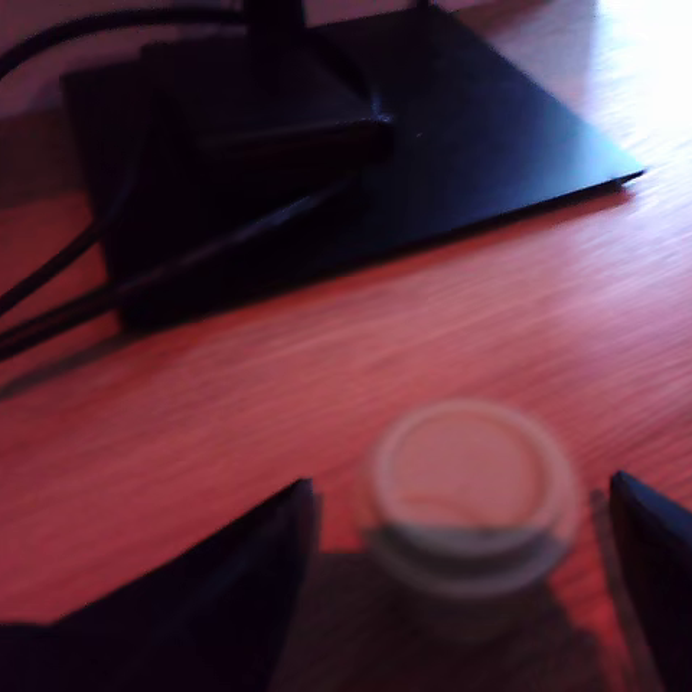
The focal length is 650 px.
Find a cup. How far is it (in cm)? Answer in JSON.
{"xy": [467, 493], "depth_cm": 10.3}
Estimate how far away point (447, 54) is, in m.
0.302
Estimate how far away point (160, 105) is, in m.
0.232
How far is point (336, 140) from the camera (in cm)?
20.4
